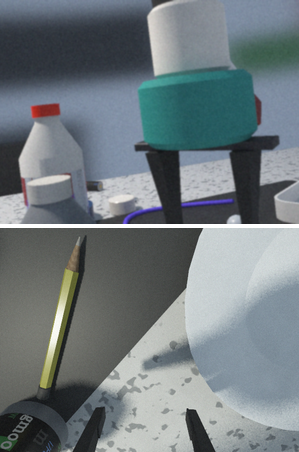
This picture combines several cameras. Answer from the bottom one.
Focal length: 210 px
* **the pencil horizontal side vs hand:** left
* **the pencil ahead of fingertips along the gripper's pointing direction (millimetres):** 34
